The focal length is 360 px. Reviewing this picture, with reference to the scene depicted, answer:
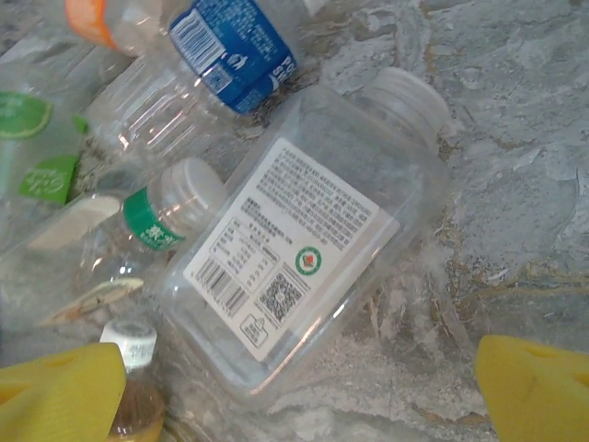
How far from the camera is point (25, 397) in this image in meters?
0.065

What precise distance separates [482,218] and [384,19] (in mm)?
131

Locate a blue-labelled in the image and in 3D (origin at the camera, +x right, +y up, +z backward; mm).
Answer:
(229,47), at (-34, 90, -184)

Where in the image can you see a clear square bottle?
(304,239)

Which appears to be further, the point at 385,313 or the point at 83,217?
the point at 83,217

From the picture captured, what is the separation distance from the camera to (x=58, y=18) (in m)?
0.344

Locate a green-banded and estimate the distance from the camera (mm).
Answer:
(157, 226), 200 mm

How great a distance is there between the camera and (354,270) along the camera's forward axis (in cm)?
15.1

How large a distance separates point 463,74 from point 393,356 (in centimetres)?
15.4

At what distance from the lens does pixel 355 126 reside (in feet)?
0.514

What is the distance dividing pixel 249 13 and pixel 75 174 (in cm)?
21.1

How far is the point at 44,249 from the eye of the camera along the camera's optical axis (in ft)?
0.895

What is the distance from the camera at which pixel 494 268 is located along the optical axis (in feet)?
0.567

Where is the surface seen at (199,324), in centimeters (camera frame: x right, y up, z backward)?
(-4.6, -4.9, -17.2)

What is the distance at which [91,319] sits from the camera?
27.0 centimetres

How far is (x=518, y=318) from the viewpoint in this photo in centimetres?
16.6

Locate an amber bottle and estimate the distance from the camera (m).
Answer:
(134, 391), 0.214 m

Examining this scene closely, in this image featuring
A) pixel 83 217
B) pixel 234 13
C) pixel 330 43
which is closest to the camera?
pixel 234 13

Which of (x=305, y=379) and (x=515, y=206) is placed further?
(x=305, y=379)

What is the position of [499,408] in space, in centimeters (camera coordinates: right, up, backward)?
(4.8, -4.4, -8.4)

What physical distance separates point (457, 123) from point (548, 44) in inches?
2.19
